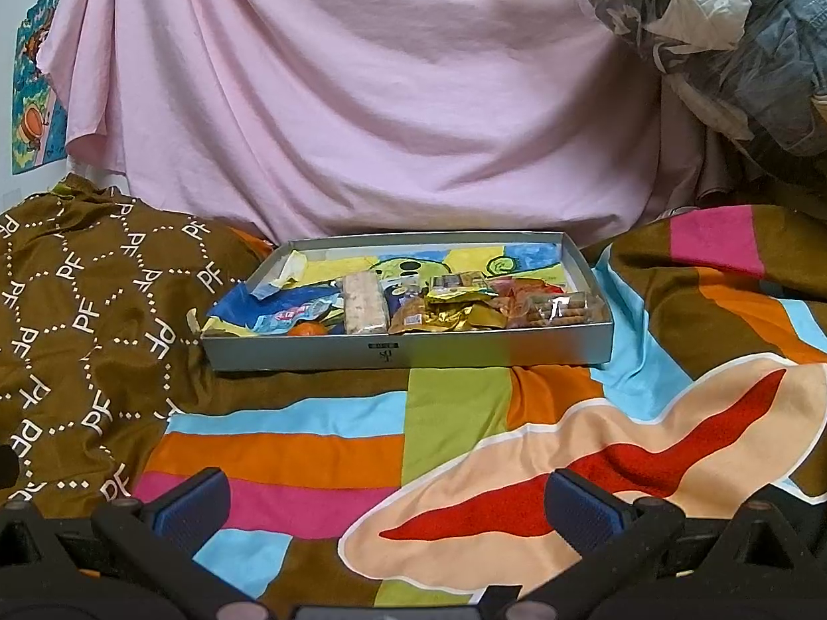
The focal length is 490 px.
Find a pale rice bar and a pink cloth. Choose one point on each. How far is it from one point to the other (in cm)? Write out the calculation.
Pale rice bar: pixel (362, 305), depth ~ 44.1 cm
Pink cloth: pixel (351, 79), depth ~ 57.1 cm
Gap across the image ~ 31.5 cm
Depth gap = 57.1 - 44.1 = 13.0 cm
Total distance = sqrt(gap across the image**2 + depth gap**2) = sqrt(31.5**2 + 13.0**2) = 34.1 cm
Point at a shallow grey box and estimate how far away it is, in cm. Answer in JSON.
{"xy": [404, 351], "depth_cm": 38.6}
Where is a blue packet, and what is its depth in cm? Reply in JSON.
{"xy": [291, 312], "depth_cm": 44.3}
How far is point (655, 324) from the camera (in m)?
0.375
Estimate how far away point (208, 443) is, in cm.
35.2
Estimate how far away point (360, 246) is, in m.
0.612
